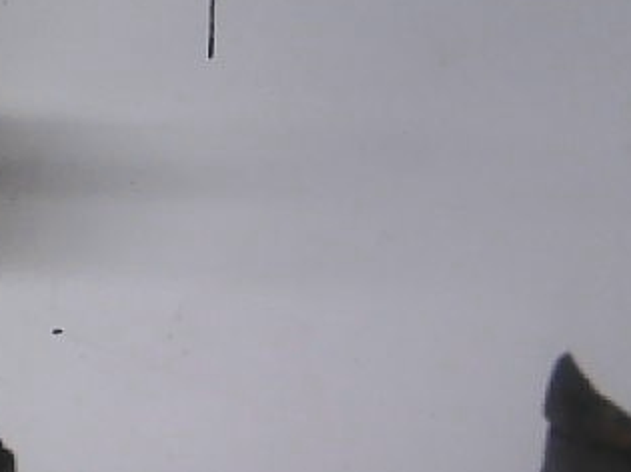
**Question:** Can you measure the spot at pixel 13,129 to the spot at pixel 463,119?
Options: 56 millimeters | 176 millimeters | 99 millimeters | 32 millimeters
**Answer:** 176 millimeters

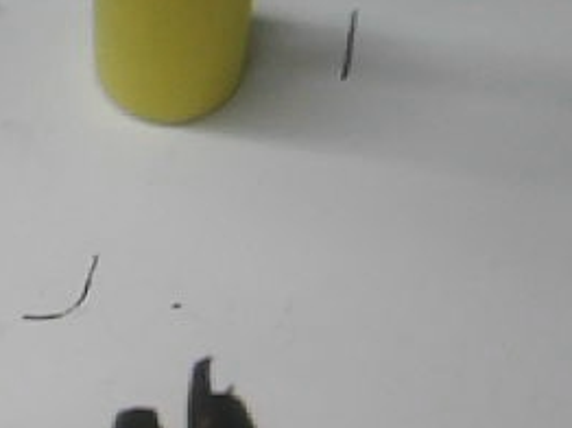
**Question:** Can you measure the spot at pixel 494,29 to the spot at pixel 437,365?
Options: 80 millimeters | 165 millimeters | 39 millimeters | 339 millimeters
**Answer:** 165 millimeters

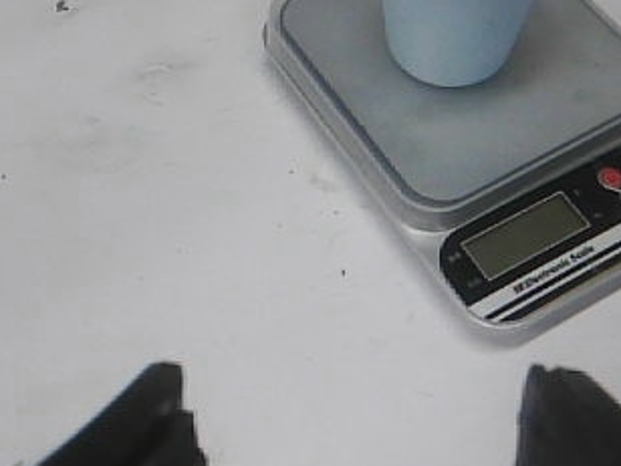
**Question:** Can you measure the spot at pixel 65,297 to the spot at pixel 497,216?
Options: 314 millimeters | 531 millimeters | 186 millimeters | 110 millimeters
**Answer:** 186 millimeters

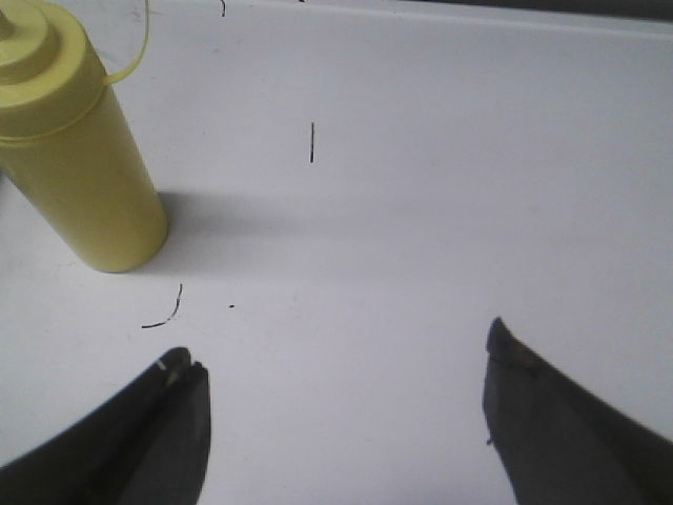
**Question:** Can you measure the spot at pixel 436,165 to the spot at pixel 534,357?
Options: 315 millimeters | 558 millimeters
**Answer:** 315 millimeters

